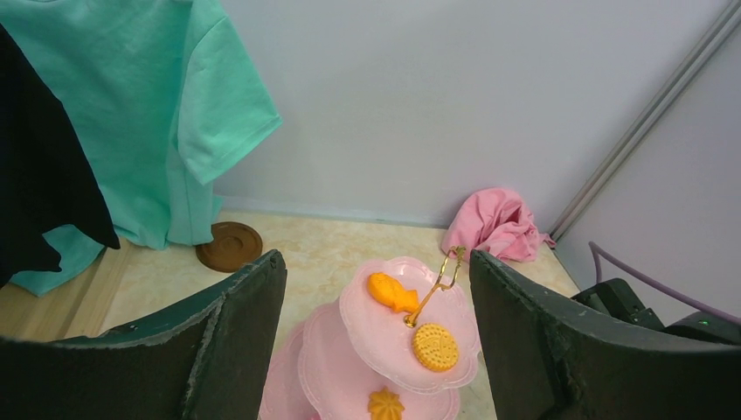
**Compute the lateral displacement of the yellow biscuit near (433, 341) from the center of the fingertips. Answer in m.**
Close to 0.056 m to the right.

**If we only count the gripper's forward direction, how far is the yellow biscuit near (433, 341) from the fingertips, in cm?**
Looks like 5.9 cm.

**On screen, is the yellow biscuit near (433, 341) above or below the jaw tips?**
In the picture, the yellow biscuit near (433, 341) is below the jaw tips.

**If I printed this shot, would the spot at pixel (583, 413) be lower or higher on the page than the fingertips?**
The spot at pixel (583, 413) is lower in the shot.

